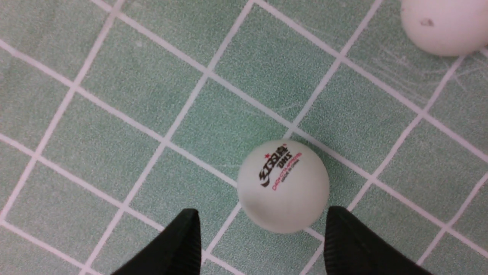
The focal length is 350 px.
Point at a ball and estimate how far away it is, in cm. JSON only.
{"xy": [283, 177], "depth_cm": 13.5}
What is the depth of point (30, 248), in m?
0.179
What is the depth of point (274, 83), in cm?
16.5
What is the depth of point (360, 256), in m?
0.085
